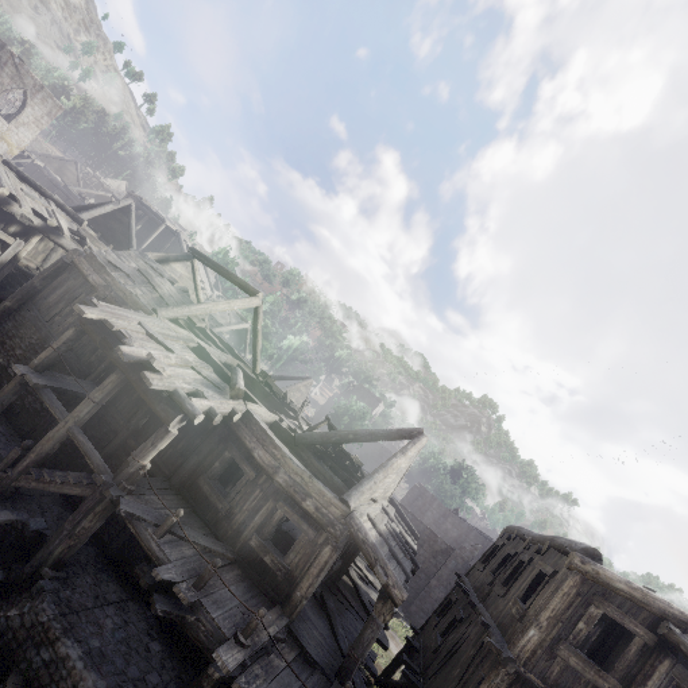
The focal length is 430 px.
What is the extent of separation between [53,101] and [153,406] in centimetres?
3920

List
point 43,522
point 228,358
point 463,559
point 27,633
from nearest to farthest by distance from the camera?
point 27,633 < point 43,522 < point 228,358 < point 463,559

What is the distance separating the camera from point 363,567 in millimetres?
19417

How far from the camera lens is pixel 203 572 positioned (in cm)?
955

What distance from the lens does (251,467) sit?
41.1 feet

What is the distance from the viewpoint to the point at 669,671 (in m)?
8.40

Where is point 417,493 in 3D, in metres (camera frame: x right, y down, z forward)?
(8.43, 17.18, 49.08)

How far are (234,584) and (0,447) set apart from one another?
28.2 feet

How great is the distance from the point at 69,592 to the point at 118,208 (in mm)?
26644

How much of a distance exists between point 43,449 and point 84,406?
4.88 feet

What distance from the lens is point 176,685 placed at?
10103mm

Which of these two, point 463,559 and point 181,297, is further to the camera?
point 463,559

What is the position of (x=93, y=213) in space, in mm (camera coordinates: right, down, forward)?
(-15442, -7982, 26886)

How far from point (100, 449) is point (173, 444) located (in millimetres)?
2489

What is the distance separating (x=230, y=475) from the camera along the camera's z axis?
49.3 ft

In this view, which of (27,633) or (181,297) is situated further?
(181,297)

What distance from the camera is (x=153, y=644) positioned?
34.9 feet

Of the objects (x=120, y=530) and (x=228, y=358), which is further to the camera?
(x=228, y=358)

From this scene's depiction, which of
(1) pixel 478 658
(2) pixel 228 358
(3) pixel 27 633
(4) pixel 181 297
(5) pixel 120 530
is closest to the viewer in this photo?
(3) pixel 27 633

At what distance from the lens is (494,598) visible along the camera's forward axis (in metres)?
12.6

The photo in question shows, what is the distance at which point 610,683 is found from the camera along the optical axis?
8649 millimetres

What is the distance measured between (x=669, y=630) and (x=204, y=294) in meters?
48.2

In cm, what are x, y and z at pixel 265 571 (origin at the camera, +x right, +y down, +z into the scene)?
(-212, 612, 1146)
